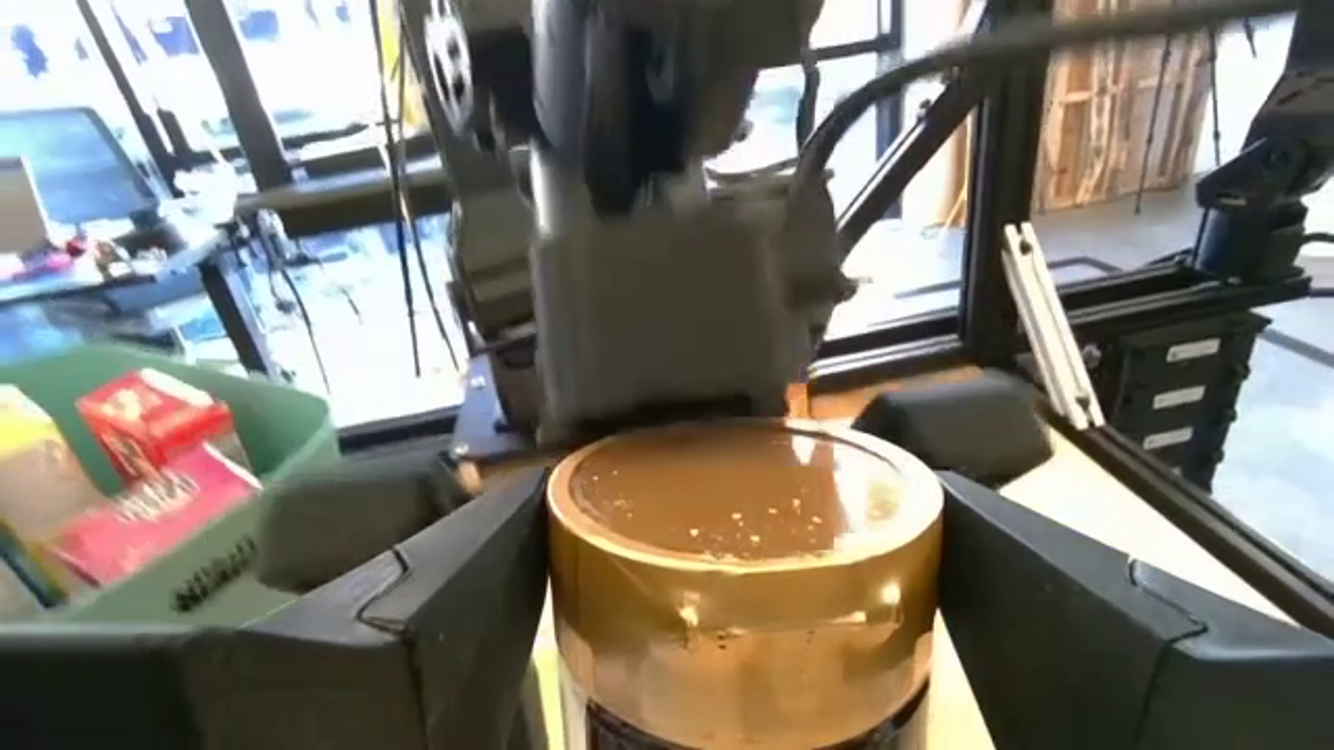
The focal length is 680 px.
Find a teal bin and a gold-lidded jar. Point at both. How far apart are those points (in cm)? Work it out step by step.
Teal bin: at (284, 426), depth ~ 37.6 cm
Gold-lidded jar: at (747, 528), depth ~ 8.5 cm
Difference across the image ~ 22.7 cm
Depth difference = 37.6 - 8.5 = 29.1 cm
Distance = sqrt(difference across the image**2 + depth difference**2) = sqrt(22.7**2 + 29.1**2) = 36.9 cm
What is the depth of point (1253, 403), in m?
1.777
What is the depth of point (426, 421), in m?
0.539
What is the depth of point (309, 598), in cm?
6.5
